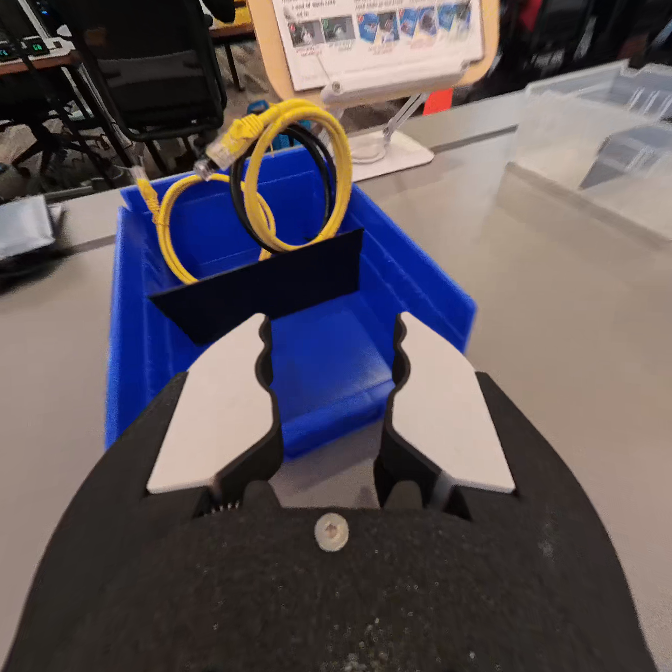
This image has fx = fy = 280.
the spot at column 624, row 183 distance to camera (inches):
14
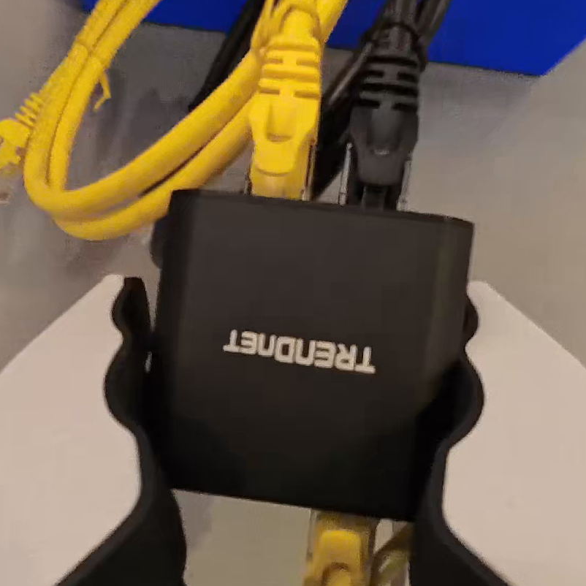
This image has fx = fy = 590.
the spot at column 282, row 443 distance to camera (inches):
4
